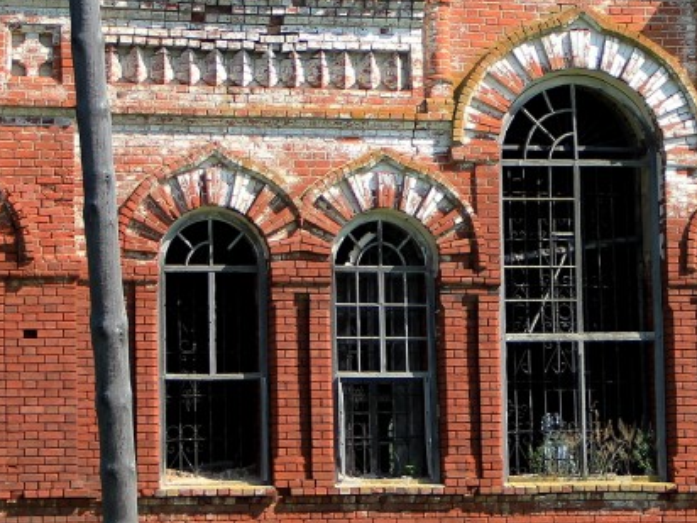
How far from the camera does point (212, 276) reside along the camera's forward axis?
20.9m

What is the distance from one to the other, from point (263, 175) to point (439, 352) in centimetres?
216

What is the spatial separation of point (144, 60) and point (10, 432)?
3.34m

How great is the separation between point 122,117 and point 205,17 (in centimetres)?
113

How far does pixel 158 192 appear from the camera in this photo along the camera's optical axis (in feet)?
67.8

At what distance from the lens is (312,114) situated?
2104 cm

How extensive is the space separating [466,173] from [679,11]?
2504 mm

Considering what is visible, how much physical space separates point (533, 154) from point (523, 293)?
4.08 feet

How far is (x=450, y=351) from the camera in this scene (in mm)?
21090

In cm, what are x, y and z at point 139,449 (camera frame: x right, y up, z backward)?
(-173, -156, -2049)

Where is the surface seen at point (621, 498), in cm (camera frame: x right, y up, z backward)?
(238, -206, -2120)

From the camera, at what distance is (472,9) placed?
21.5 metres

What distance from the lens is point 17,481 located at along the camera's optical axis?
2021 cm

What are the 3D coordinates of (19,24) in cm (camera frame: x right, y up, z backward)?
(-274, 197, -2056)

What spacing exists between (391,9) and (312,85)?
0.97 meters

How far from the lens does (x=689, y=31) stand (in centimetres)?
2181

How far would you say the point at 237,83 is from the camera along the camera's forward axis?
21.0m

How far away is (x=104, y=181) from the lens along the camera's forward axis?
1467 cm
